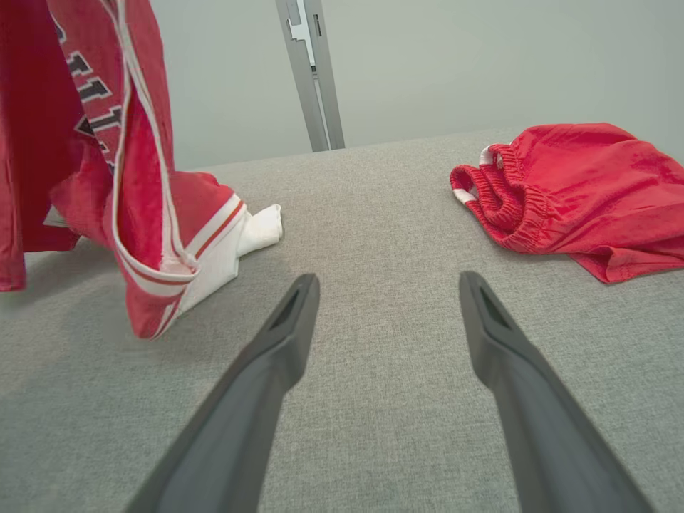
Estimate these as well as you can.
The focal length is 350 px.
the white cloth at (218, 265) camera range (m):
0.264
